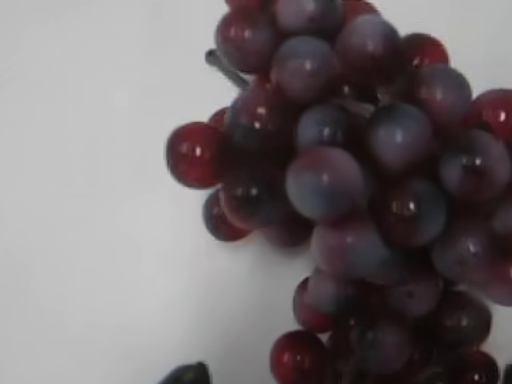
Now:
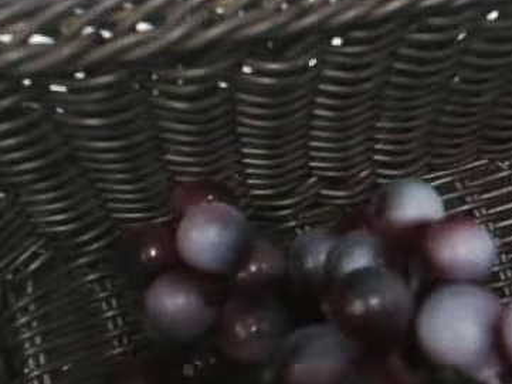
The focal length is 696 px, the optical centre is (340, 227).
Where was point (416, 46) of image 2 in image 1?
out of view
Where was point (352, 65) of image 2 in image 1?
out of view
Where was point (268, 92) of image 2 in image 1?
out of view
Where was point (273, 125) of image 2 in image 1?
out of view
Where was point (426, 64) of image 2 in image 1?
out of view
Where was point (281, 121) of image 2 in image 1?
out of view
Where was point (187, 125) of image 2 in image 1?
out of view
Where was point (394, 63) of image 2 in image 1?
out of view
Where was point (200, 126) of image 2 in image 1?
out of view
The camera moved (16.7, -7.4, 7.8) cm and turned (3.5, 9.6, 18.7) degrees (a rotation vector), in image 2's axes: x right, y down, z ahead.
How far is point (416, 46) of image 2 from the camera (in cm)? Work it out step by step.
In image 1: out of view, so can't triangulate
Estimated depth ≈ 18.8 cm
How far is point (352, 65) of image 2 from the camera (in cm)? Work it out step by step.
In image 1: out of view, so can't triangulate
Estimated depth ≈ 18.7 cm
